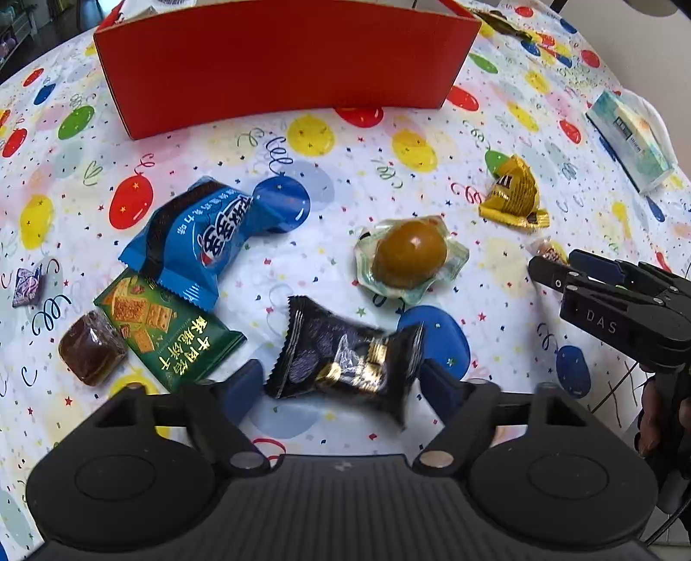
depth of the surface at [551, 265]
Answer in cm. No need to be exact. Approx. 19 cm.
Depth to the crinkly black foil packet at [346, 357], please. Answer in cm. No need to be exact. Approx. 15 cm.
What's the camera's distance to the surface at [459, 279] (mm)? Approx. 203 mm.
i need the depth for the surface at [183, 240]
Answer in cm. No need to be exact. Approx. 14 cm.
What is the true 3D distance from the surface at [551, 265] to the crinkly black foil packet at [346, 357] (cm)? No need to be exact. Approx. 15 cm.
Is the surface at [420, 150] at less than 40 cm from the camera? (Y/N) Y.
